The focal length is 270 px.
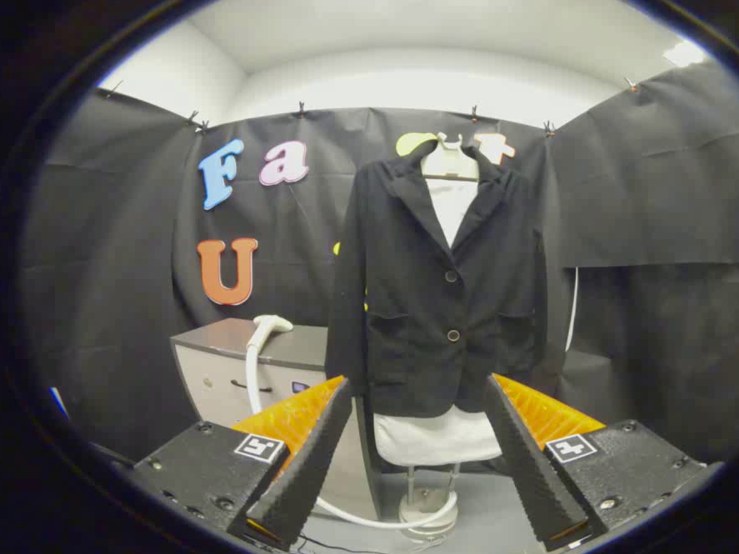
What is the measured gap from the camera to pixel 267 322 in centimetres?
68.7

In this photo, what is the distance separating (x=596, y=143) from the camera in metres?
0.617

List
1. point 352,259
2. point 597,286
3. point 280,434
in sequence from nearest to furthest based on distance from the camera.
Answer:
point 280,434, point 352,259, point 597,286

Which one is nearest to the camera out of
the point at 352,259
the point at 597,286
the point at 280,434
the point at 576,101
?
the point at 280,434

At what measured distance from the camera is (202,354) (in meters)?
0.550

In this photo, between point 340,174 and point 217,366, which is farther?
point 340,174

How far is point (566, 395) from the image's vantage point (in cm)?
77.0

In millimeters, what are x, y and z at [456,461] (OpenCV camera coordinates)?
(165, 483, 439)

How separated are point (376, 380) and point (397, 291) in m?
0.200

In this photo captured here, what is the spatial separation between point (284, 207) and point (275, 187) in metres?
0.119

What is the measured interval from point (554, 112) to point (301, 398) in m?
1.725

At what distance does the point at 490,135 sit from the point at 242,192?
115.0 centimetres

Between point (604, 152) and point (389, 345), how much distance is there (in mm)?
1061

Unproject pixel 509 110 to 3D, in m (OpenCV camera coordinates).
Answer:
(0.659, -1.001, 0.976)

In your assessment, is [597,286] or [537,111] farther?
[537,111]

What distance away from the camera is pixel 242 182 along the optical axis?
1011 mm

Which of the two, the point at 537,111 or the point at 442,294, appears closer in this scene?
the point at 442,294

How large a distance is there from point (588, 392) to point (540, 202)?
3.215 feet

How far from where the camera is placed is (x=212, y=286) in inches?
40.02

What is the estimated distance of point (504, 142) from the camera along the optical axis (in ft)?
3.242

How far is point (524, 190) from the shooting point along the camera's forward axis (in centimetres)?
52.4

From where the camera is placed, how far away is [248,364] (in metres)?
0.503

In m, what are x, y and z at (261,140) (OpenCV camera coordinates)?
(-0.542, -0.707, 1.014)
